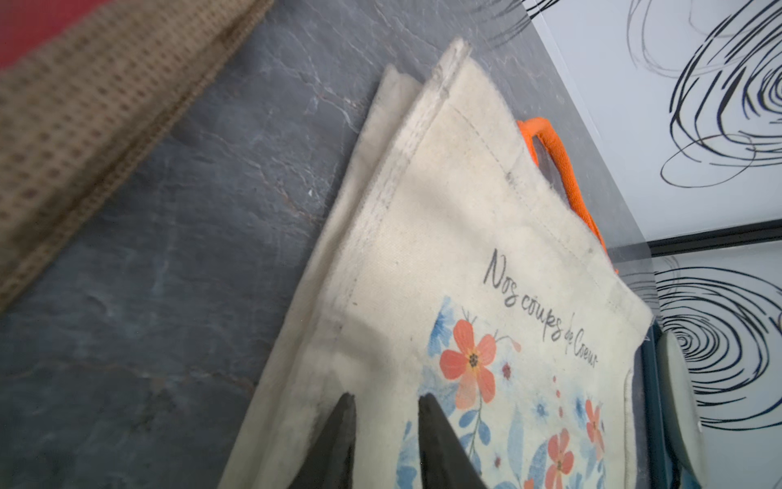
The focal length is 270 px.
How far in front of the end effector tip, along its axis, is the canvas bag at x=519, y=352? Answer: approximately 5.6cm
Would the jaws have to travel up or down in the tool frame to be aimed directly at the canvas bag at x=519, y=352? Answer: down
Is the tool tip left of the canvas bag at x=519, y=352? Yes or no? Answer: yes
